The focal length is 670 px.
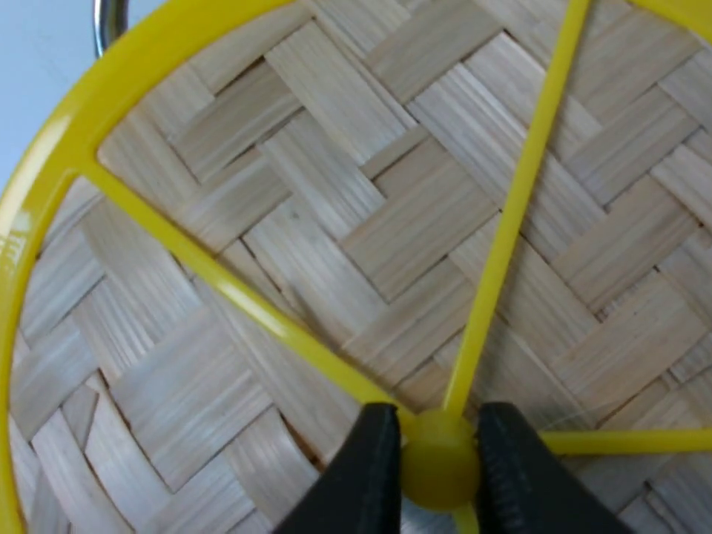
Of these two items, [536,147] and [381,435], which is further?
[536,147]

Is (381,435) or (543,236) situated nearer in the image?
(381,435)

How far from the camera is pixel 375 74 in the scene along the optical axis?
5.69 inches

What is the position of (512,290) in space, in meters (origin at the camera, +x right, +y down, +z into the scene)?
(0.032, 0.005, 0.135)

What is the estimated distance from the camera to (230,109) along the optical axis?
15.0 centimetres

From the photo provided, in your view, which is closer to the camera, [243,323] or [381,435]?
[381,435]

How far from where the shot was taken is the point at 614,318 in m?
0.131

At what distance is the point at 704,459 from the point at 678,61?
0.080 meters

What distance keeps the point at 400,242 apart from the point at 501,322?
0.027 metres

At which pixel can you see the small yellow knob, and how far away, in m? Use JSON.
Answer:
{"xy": [439, 463], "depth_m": 0.106}

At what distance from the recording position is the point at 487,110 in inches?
5.48

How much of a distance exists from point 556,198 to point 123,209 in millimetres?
93

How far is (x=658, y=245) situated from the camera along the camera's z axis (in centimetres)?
13.3

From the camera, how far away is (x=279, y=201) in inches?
5.74

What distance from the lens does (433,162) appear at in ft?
0.461

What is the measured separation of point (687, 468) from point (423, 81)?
3.67 inches

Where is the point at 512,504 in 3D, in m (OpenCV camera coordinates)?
(0.020, 0.030, 0.084)

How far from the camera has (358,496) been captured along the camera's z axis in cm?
8.3
